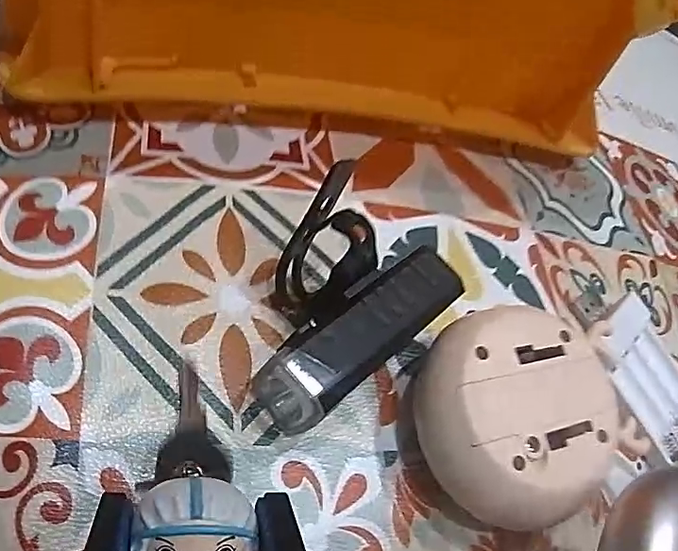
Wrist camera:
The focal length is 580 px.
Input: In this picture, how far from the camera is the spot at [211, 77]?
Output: 0.224 metres
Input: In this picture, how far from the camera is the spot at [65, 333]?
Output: 0.162 metres
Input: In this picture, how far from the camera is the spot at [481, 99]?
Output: 0.267 metres
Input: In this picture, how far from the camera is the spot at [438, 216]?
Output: 0.243 metres
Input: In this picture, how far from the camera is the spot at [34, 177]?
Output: 0.190 metres
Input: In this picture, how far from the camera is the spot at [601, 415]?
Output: 0.166 metres
